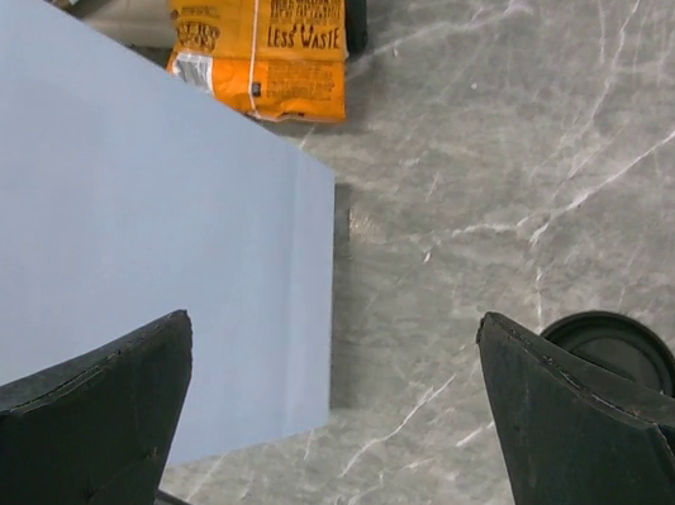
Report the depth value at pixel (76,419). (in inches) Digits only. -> 3.5
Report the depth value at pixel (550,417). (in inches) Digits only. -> 3.7
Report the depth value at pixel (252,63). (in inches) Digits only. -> 16.4
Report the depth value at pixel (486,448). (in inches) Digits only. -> 15.5
